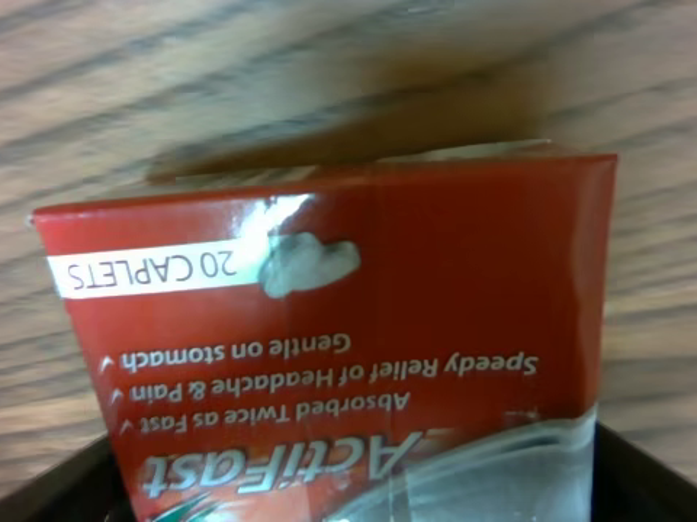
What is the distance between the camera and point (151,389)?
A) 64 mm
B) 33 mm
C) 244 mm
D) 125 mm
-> A) 64 mm
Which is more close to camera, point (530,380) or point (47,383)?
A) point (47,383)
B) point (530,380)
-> B) point (530,380)
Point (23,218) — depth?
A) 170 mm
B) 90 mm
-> B) 90 mm
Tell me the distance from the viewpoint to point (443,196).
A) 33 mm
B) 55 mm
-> B) 55 mm
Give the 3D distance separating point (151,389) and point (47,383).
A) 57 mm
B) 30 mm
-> A) 57 mm
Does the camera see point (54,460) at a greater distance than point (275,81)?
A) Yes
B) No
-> A) Yes
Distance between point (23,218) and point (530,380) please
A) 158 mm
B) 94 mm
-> B) 94 mm
